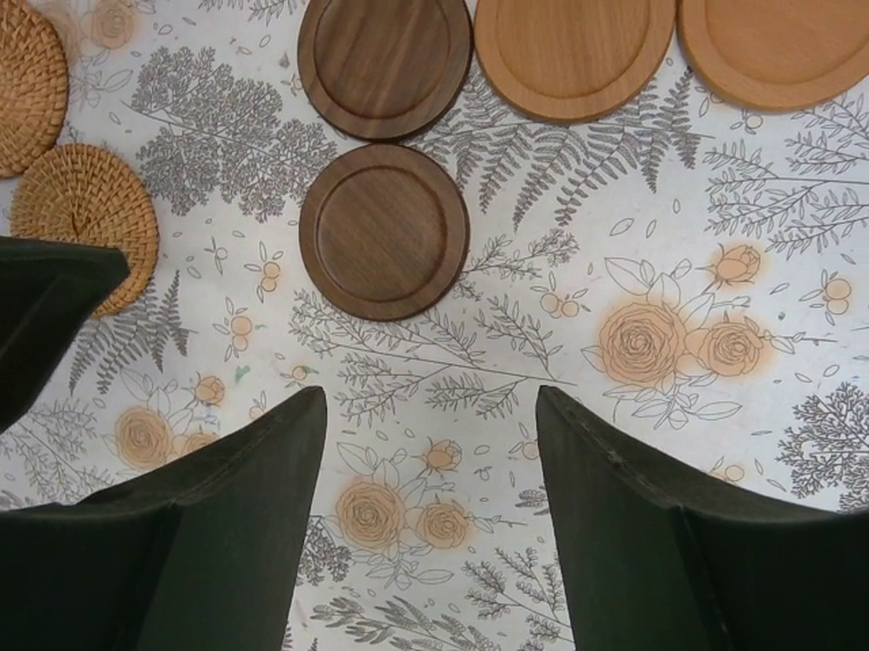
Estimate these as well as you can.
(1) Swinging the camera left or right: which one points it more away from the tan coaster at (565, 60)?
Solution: left
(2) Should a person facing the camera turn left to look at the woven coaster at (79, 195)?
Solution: no
